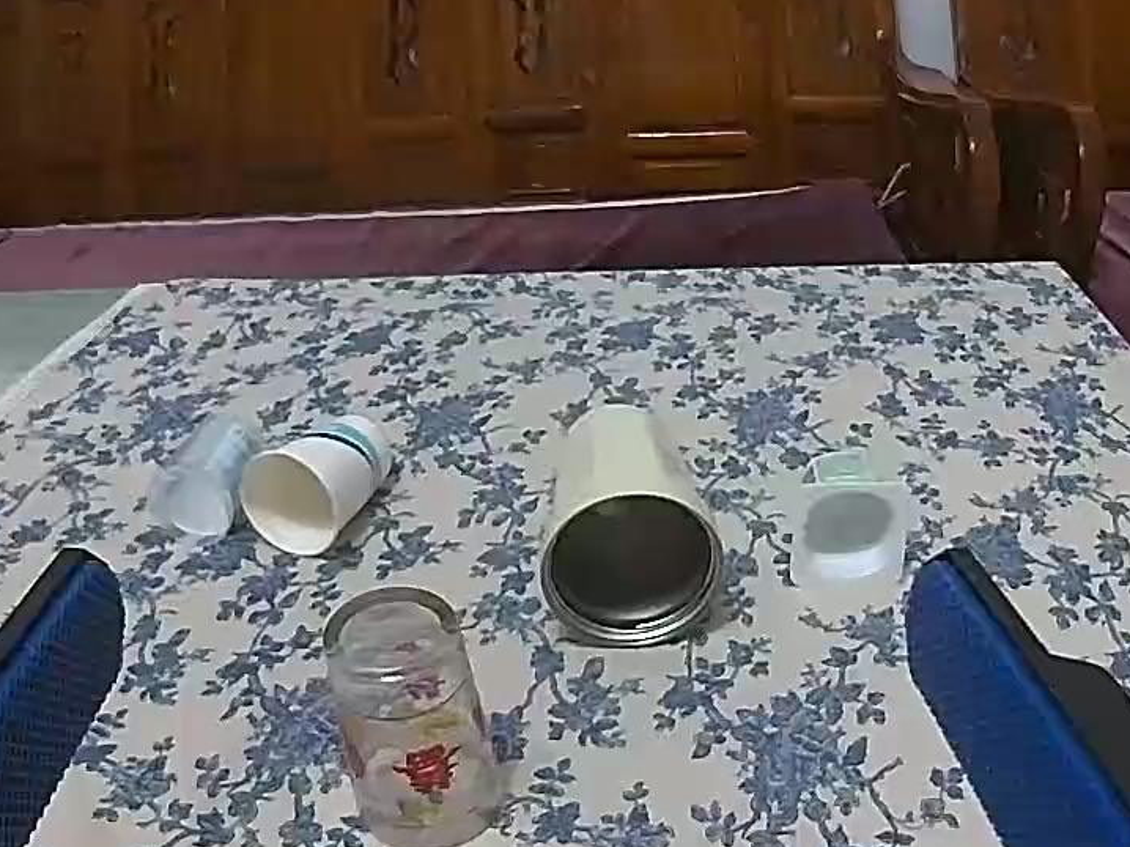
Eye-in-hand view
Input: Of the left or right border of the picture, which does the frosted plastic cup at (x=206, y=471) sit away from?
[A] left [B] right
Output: [B] right
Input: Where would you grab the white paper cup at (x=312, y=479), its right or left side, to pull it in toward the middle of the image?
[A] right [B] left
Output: [A] right
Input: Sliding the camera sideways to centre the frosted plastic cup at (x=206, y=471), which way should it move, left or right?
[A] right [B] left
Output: [B] left
